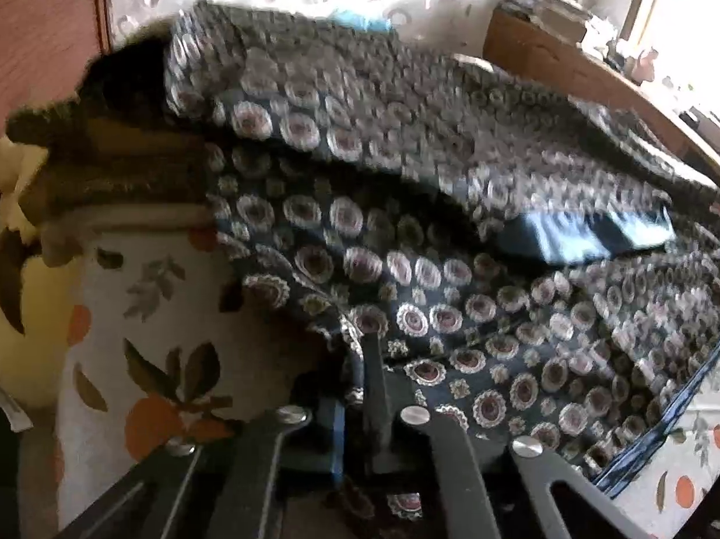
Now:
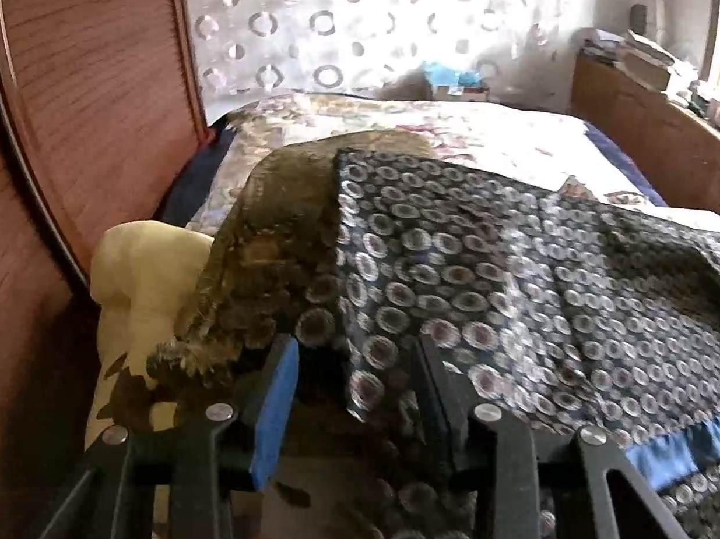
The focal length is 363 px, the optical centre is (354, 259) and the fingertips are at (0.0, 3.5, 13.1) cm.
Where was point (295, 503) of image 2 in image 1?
[109, 266]
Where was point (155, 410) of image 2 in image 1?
[27, 263]
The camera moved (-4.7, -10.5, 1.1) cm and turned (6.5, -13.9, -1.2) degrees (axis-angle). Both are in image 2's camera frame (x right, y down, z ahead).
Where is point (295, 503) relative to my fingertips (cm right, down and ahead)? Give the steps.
Match in image 1: (109, 266)
Lens distortion: too large to triangulate
Depth by eye ≈ 15.1 cm
Right of the camera ≈ -3.0 cm
Down from the camera ≈ 12.4 cm
From the fingertips = (right, down, depth) - fingertips = (-3.0, 12.4, 15.1) - (0.0, 3.5, 13.1) = (-3.0, 8.9, 2.0) cm
Between the fingers? no
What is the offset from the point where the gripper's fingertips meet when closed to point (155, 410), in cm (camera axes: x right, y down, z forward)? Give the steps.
Match in image 1: (27, 263)
Lens distortion: too large to triangulate
Depth by eye ≈ 25.7 cm
Right of the camera ≈ -17.1 cm
Down from the camera ≈ 13.0 cm
From the fingertips = (right, down, depth) - fingertips = (-17.1, 13.0, 25.7) - (0.0, 3.5, 13.1) = (-17.1, 9.5, 12.6) cm
Between the fingers? no
